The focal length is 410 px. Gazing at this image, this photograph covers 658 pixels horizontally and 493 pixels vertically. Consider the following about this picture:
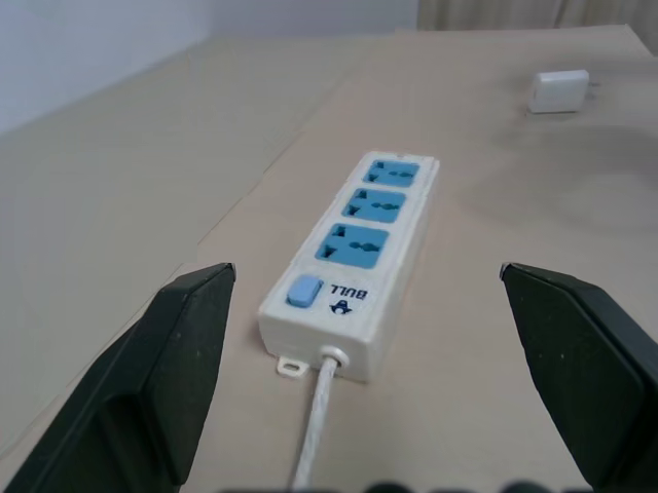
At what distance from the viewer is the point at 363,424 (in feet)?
0.596

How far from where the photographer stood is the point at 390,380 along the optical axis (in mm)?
196

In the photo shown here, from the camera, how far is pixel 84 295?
0.269 m

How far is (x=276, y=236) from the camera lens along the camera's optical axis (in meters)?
0.293

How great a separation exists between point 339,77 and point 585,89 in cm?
29.7

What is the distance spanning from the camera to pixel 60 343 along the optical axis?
239 millimetres

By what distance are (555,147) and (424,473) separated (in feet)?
0.999

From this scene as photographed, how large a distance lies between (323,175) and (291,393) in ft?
0.674

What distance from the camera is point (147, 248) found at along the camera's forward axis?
0.301 m

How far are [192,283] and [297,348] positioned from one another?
0.422 ft

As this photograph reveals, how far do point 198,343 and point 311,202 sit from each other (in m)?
0.251

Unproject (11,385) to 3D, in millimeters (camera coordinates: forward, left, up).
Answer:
(220, 175, -76)

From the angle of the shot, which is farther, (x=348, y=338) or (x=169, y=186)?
(x=169, y=186)

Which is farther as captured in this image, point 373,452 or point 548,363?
point 373,452

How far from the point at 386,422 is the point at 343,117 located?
1.132 feet

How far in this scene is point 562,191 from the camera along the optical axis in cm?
29.8

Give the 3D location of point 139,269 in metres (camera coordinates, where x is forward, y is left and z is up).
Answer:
(0.283, 0.133, -0.015)

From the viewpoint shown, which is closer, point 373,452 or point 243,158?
point 373,452

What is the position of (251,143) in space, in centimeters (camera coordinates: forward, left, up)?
(41.8, 8.0, 10.9)

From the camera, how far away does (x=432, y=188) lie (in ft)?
0.883

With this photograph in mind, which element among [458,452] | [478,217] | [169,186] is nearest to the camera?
[458,452]

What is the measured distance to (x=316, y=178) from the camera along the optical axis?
1.150 ft

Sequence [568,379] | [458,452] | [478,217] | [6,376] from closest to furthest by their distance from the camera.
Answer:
[568,379], [458,452], [6,376], [478,217]
